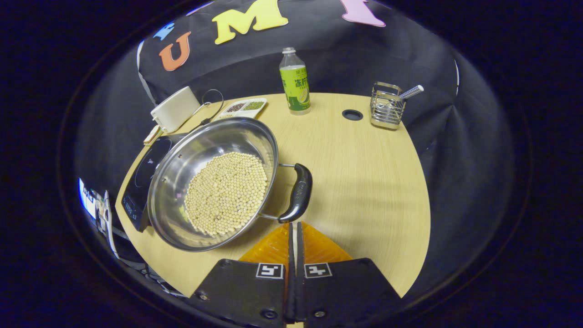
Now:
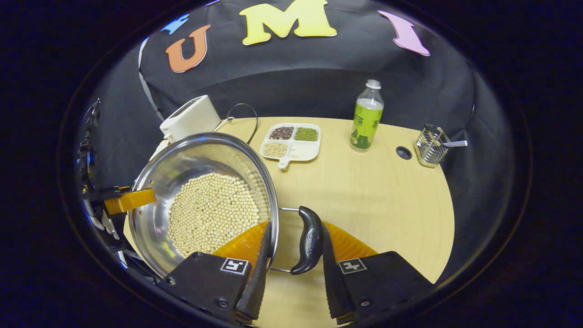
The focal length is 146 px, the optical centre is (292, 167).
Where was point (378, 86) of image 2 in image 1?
[293, 50]
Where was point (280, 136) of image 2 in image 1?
[233, 110]
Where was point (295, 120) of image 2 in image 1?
[252, 97]
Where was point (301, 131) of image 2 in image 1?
[251, 104]
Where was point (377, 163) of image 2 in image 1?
[312, 123]
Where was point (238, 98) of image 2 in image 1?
[216, 86]
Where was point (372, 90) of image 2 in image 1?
[288, 55]
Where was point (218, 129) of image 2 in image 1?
[198, 112]
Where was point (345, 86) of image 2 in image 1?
hidden
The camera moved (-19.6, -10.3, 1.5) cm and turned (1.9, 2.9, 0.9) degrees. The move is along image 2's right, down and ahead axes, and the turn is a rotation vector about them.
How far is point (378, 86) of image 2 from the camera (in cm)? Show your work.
Match in image 1: (293, 50)
Lens distortion: too large to triangulate
Depth ≈ 22.5 cm
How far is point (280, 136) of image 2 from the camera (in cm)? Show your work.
Match in image 1: (233, 110)
Lens distortion: too large to triangulate
Depth ≈ 43.0 cm
